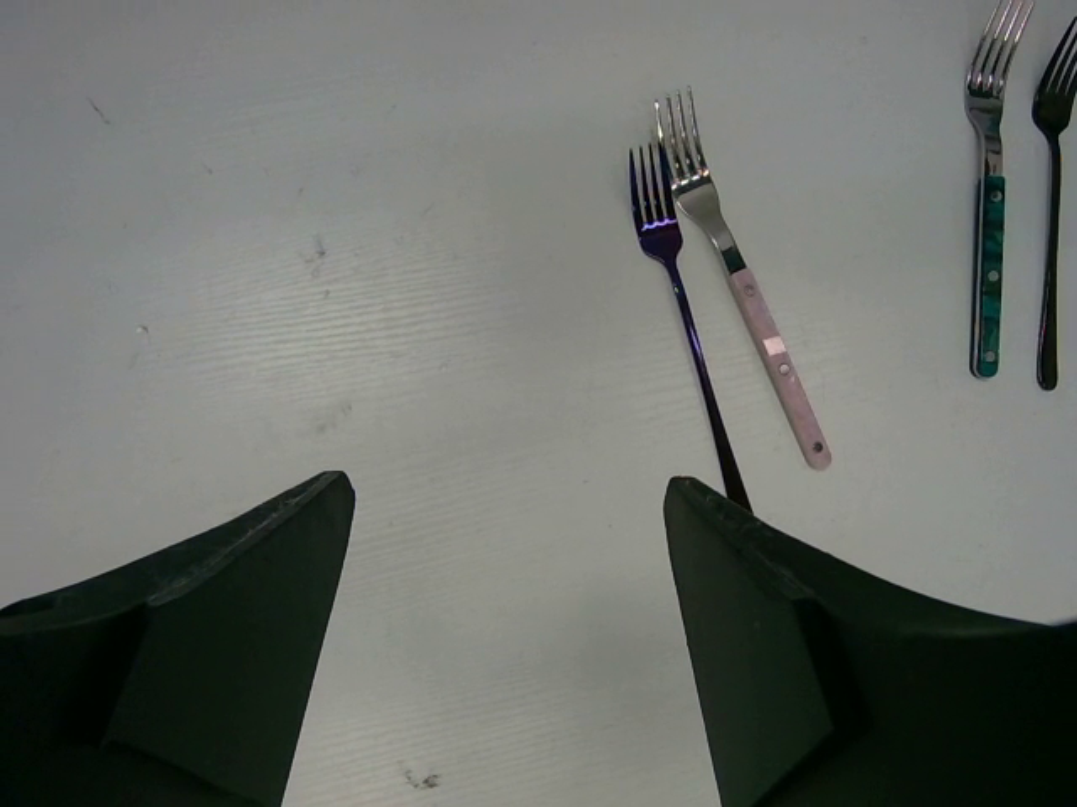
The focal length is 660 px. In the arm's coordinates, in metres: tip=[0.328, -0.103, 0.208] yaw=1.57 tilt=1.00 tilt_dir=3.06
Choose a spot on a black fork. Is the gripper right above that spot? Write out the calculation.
Black fork: pixel (648, 177)
Spot straight below the gripper: (477, 489)
Offset right in the image ~ 0.089 m
Offset up in the image ~ 0.166 m
Image right, in the arm's axes = (cos(yaw), sin(yaw)) = (cos(1.57), sin(1.57)) = (0.001, 1.000)
Image up, in the arm's axes = (-sin(yaw), cos(yaw)) = (-1.000, 0.001)
Move = offset right * image right + offset up * image up = 0.089 * (0.001, 1.000) + 0.166 * (-1.000, 0.001) = (-0.166, 0.089) m
Target = tip + move = (0.328, -0.103) + (-0.166, 0.089) = (0.162, -0.014) m
Length of the move = sqrt((-0.166)**2 + 0.089**2) = 0.188 m
Lined up (within 0.02 m)? 0.188 >= 0.02, so no
